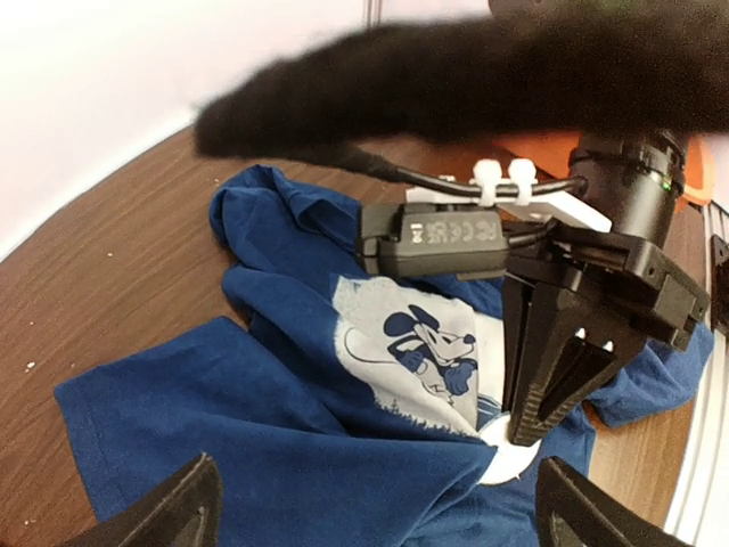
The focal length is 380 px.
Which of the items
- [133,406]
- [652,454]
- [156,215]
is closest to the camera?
[133,406]

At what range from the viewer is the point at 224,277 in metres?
0.31

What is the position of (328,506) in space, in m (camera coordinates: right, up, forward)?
(-0.025, -0.122, 0.187)

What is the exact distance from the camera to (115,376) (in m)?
0.24

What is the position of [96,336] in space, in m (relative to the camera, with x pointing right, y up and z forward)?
(-0.245, -0.045, 0.276)

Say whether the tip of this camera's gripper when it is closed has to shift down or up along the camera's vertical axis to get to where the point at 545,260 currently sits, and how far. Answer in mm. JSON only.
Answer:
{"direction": "up", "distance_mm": 64}

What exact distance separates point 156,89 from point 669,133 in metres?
0.55

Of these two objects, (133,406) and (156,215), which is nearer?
(133,406)

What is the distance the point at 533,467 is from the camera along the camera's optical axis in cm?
24.1

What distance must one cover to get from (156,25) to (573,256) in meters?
0.53

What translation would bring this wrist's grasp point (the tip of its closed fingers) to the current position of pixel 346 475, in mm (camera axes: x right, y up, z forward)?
(-16, -50, 97)

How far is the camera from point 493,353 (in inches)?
11.41

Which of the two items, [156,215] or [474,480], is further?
[156,215]

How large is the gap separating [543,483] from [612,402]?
21.5cm

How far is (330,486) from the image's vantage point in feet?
0.63

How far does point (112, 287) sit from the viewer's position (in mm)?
306

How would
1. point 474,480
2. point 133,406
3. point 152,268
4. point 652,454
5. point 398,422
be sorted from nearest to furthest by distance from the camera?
1. point 474,480
2. point 398,422
3. point 133,406
4. point 652,454
5. point 152,268

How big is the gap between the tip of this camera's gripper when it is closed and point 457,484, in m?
0.09

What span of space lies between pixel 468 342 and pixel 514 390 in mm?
113

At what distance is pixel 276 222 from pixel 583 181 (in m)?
0.26

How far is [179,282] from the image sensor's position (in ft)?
1.04

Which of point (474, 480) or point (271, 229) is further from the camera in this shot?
point (271, 229)

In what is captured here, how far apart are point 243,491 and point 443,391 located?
5.49 inches

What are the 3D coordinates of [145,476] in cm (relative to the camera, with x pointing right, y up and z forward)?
(-15.4, -12.9, 20.5)

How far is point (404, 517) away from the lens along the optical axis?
169 millimetres

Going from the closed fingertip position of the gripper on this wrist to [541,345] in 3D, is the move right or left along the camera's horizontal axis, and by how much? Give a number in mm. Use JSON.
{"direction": "right", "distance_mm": 68}

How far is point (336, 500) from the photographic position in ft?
0.61
